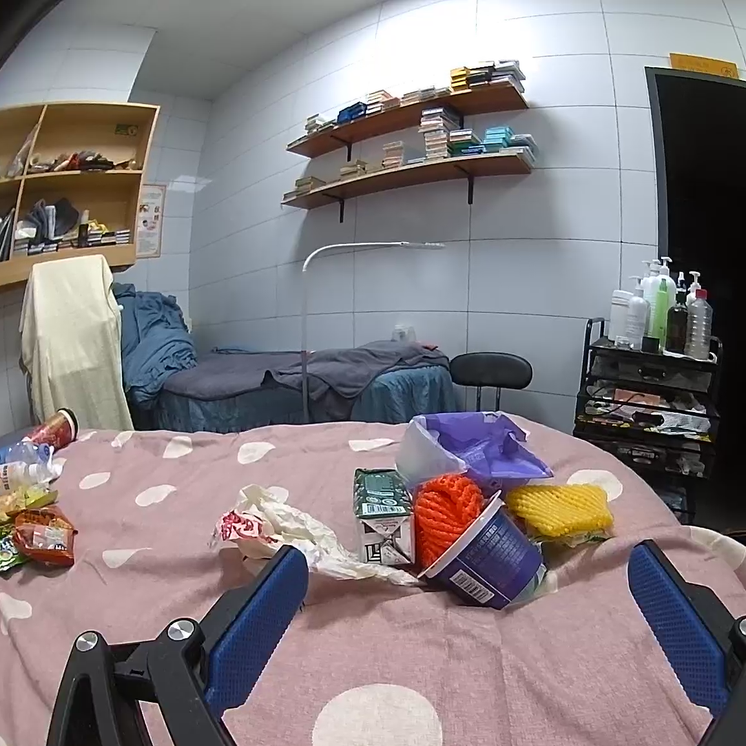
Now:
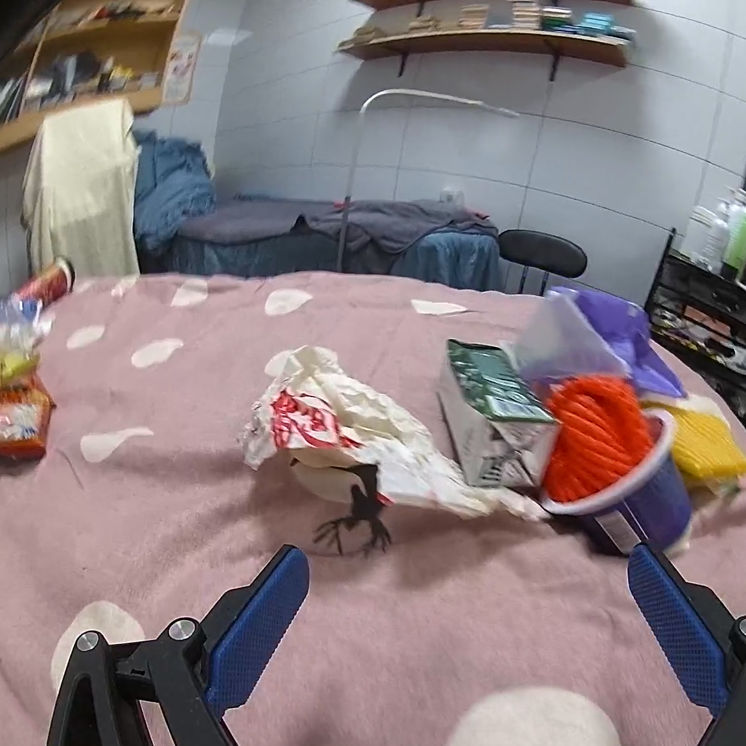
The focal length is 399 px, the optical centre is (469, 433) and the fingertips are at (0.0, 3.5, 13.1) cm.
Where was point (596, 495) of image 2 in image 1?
[437, 560]
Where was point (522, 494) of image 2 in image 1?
[397, 568]
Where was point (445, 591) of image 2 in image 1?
[333, 629]
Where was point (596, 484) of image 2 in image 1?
[441, 552]
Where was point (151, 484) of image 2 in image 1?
[156, 579]
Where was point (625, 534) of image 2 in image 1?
[476, 588]
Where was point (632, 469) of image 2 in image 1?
[458, 537]
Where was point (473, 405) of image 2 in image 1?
[354, 511]
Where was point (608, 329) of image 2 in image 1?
[466, 438]
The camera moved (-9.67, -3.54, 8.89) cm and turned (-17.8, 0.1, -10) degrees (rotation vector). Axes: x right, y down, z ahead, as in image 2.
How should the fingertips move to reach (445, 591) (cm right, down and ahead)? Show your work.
Same point in image 1: (333, 629)
Lens distortion: too large to triangulate
Depth ≈ 17.6 cm
Right of the camera ≈ -1.1 cm
Down from the camera ≈ 7.4 cm
From the fingertips = (right, down, depth) - fingertips = (-1.1, 7.4, 17.6) - (0.0, 3.5, 13.1) = (-1.1, 3.9, 4.5) cm
Would the fingertips close on that exact spot? no
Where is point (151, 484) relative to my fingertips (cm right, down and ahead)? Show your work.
Same point in image 1: (156, 579)
Lens distortion: too large to triangulate
Depth ≈ 19.3 cm
Right of the camera ≈ -20.4 cm
Down from the camera ≈ 3.2 cm
From the fingertips = (right, down, depth) - fingertips = (-20.4, 3.2, 19.3) - (0.0, 3.5, 13.1) = (-20.4, -0.3, 6.2) cm
Would the fingertips close on that exact spot? no
